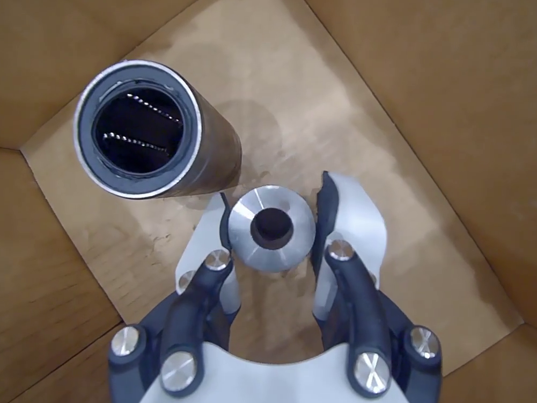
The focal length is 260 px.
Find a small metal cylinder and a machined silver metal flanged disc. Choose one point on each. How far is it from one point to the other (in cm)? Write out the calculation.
Small metal cylinder: pixel (147, 133), depth ≈ 11.6 cm
Machined silver metal flanged disc: pixel (261, 231), depth ≈ 10.4 cm
Offset across the image ≈ 6.8 cm
Depth offset = 11.6 - 10.4 = 1.2 cm
Total distance = sqrt(offset across the image^2 + depth offset^2) = sqrt(6.8^2 + 1.2^2) = 6.9 cm
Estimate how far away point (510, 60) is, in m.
0.067
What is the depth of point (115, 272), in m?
0.167
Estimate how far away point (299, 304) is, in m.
0.158
